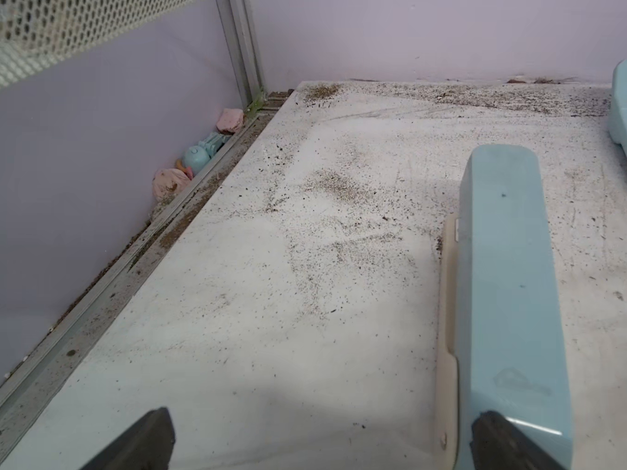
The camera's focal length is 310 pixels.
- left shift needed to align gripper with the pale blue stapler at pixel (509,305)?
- no
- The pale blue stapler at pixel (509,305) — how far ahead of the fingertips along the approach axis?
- approximately 0.036 metres
